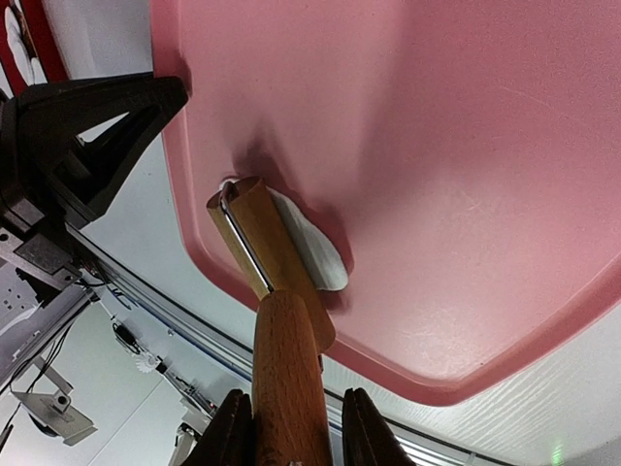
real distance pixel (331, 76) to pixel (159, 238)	9.5in
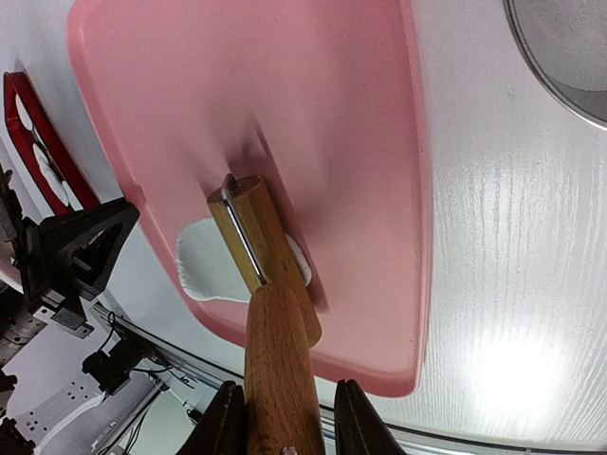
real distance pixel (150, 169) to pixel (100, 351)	21.1in
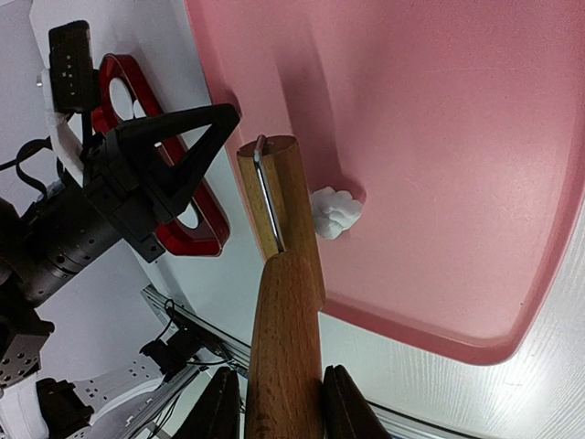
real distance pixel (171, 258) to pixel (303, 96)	15.8in
